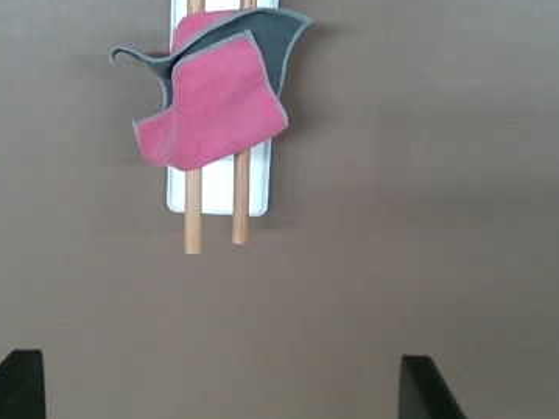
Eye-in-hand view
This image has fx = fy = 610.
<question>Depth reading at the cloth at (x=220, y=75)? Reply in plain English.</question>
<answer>0.496 m, roughly.</answer>
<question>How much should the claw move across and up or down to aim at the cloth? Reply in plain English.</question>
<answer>Slide 0.024 m to the left and 0.103 m up.</answer>
